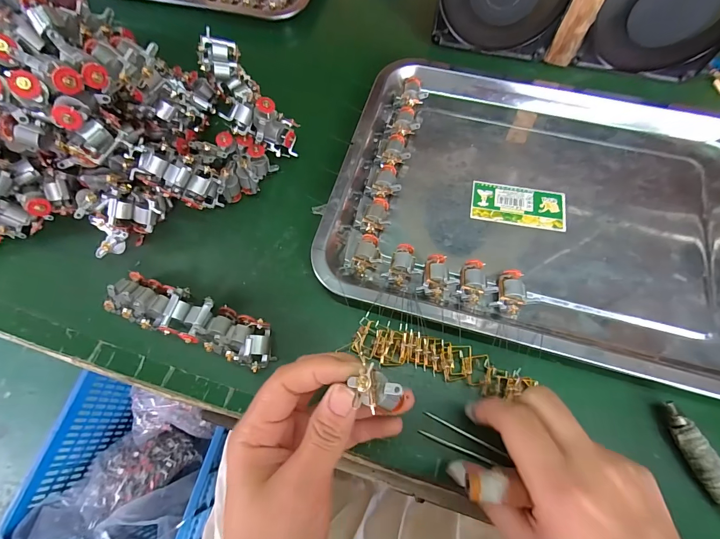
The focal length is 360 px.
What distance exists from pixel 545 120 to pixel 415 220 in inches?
6.90

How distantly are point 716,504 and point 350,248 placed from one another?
291mm

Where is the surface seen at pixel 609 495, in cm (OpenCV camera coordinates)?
(11.1, 10.0, 16.0)

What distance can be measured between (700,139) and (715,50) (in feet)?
0.296

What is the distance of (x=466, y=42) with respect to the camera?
387 mm

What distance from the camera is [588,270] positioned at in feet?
0.950

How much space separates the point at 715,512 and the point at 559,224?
0.212 metres

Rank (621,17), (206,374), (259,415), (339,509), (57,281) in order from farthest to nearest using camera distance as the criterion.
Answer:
(339,509) > (621,17) > (57,281) > (206,374) > (259,415)

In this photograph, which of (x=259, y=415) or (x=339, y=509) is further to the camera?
(x=339, y=509)

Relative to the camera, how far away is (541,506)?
164mm

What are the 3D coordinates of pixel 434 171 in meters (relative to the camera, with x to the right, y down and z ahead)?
(0.069, -0.090, 0.332)

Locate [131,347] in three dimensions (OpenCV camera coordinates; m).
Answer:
(-0.173, 0.059, 0.273)

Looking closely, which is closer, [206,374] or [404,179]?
[206,374]

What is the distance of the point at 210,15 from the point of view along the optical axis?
0.414 meters

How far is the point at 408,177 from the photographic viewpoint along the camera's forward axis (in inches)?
13.06

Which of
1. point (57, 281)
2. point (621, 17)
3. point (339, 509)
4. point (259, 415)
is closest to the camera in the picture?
point (259, 415)

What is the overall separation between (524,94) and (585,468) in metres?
0.367

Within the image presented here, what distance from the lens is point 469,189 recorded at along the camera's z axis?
32.2cm

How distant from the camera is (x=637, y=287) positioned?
11.11 inches

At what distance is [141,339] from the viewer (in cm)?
27.3

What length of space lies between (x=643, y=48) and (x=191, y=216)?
1.524ft

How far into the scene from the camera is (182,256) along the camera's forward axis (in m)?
0.304

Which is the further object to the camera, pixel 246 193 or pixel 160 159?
pixel 246 193
